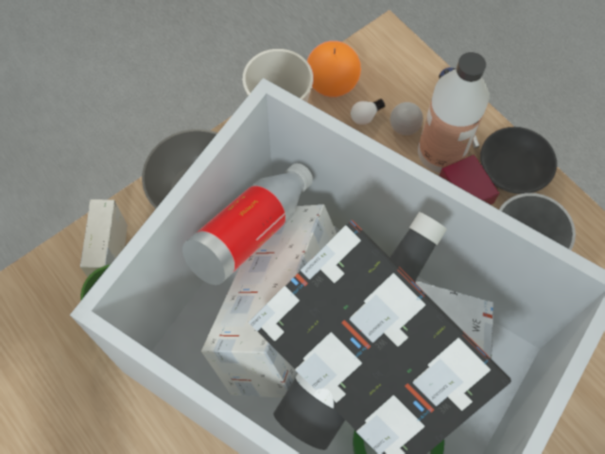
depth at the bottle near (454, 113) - 854 mm
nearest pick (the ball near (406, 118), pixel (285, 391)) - pixel (285, 391)
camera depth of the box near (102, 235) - 860 mm
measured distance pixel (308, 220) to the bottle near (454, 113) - 209 mm
